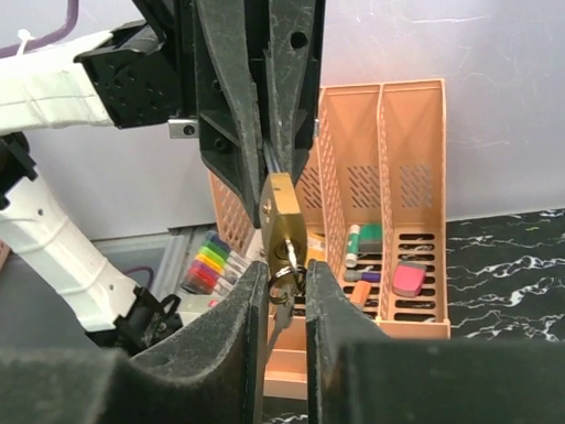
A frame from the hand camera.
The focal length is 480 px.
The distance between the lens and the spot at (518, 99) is 70.3 centimetres.
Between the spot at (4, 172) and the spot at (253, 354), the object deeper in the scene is the spot at (4, 172).
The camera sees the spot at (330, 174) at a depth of 70.9 centimetres.
